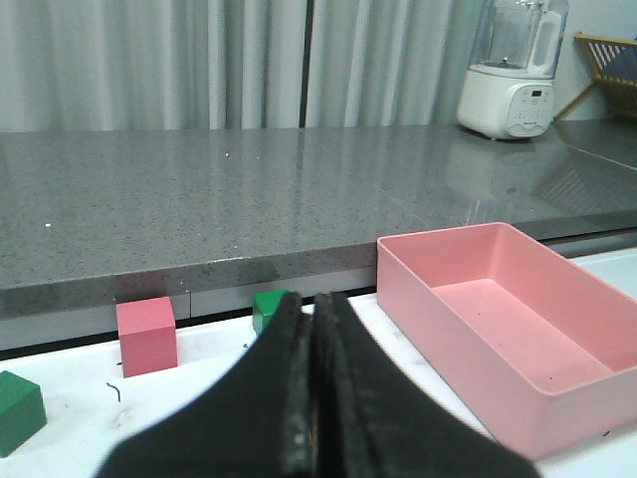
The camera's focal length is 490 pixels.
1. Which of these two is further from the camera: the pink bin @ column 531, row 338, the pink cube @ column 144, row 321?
The pink bin.
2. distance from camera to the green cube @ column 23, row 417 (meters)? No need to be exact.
0.46 meters.
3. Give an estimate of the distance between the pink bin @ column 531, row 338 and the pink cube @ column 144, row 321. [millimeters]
505 millimeters.
